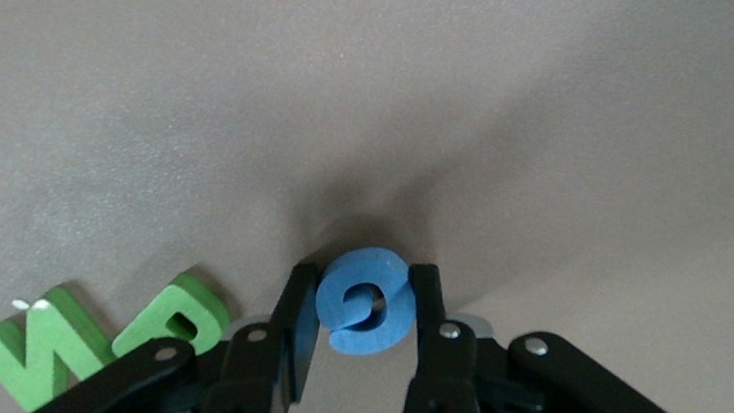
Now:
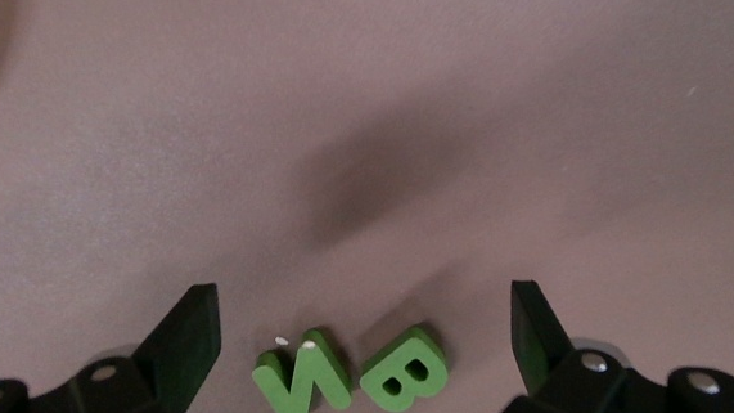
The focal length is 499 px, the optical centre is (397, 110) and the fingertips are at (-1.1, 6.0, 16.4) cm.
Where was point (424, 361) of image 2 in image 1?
[188, 314]
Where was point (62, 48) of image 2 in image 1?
out of view
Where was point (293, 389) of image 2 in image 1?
[30, 362]
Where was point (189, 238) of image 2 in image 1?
out of view
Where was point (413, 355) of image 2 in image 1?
[174, 308]
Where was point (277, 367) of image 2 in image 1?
[10, 337]
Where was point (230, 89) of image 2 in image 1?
out of view
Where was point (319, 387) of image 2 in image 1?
[62, 358]
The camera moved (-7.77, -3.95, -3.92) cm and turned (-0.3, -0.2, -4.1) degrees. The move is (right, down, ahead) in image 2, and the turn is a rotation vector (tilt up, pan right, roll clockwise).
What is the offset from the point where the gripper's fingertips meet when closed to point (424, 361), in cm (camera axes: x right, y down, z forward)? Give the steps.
In image 1: (188, 314)
Lens distortion: small
Corrected for the turn = (188, 314) rotated by (0.3, 0.2, 4.1) degrees = (177, 295)
Disparity in x = 177 - 424 = -247 px
Pixels from centre = 177 - 397 = -220 px
Depth = (focal length * move right - pixels from centre * move ahead) / disparity = (499 * (-7.77) - (-220) * (-3.92)) / (-247) = (-3877.23 - 862.4) / (-247) = -4739.63 / (-247) = 19.2 cm
Right of the camera = (x - centre x) * depth / focal length = (424 - 397) * 19.2 / 499 = 1.0 cm
Down from the camera = (y - centre y) * depth / focal length = (361 - 110) * 19.2 / 499 = 9.7 cm
Offset = (right, down, depth) - fingertips = (1.0, 9.7, 19.2) - (-1.1, 6.0, 16.4) = (2.1, 3.7, 2.8) cm
Between the fingers? no
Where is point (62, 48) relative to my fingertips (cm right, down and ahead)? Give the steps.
In image 1: out of view, so can't triangulate
Estimated depth ≈ 17.9 cm
Right of the camera ≈ -12.2 cm
Down from the camera ≈ -2.2 cm
Offset = (right, down, depth) - fingertips = (-12.2, -2.2, 17.9) - (-1.1, 6.0, 16.4) = (-11.1, -8.2, 1.5) cm
Between the fingers? no
